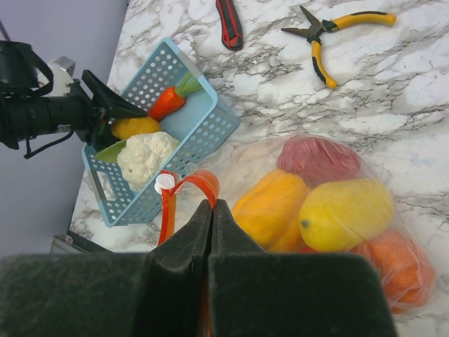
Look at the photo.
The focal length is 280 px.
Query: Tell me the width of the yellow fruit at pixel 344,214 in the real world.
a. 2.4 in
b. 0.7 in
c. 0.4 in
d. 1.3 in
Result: a
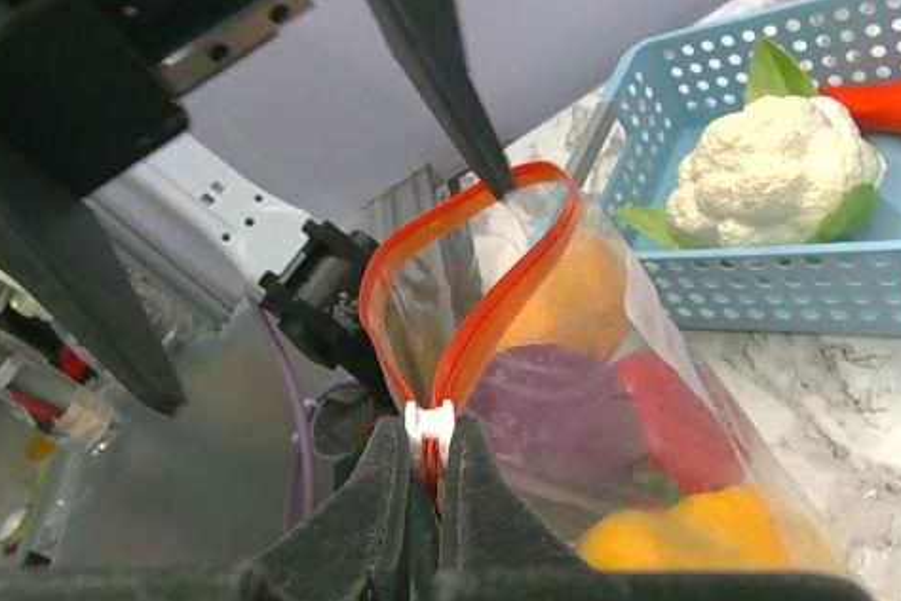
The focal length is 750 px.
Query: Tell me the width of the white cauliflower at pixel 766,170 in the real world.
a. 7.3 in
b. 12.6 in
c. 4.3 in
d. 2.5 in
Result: c
